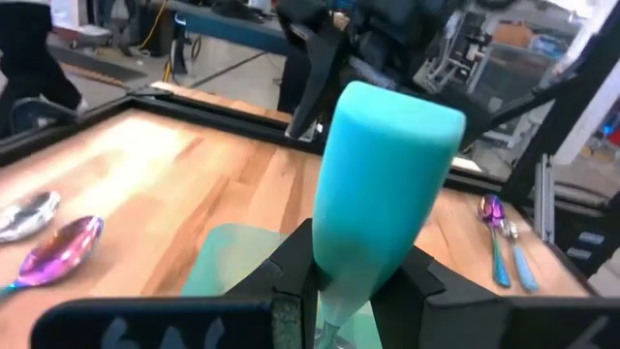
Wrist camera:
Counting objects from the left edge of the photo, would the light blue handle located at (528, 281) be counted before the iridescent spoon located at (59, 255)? No.
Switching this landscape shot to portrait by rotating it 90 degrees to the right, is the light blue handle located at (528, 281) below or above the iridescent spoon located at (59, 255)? Below.
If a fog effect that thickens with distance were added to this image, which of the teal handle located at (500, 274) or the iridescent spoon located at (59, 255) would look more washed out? The teal handle.
